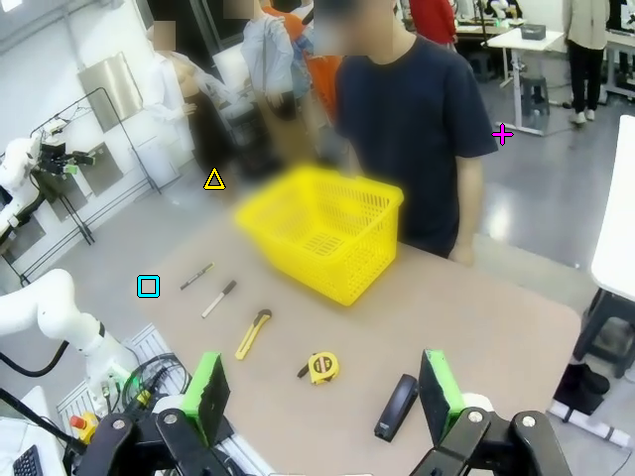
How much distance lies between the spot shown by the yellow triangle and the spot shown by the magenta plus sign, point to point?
2.616 metres.

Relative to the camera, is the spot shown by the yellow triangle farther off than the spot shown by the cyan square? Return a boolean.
True

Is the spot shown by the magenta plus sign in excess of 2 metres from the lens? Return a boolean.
True

